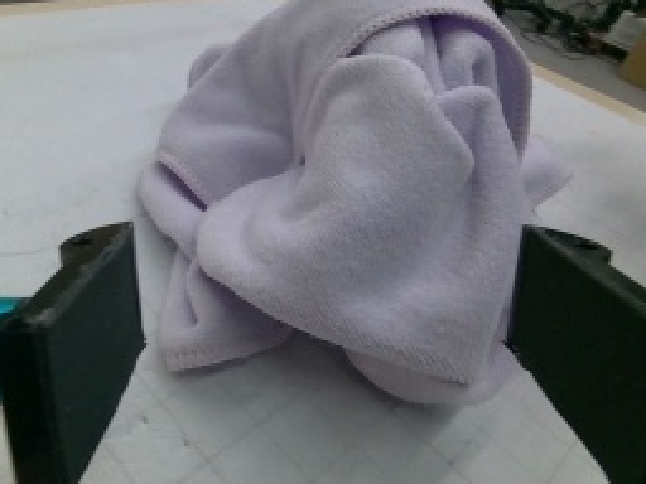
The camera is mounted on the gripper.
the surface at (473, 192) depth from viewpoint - 159 mm
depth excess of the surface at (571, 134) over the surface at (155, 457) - 257 mm
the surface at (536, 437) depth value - 192 mm
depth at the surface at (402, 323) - 150 mm
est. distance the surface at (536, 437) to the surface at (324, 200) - 112 mm
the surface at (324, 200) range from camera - 151 mm
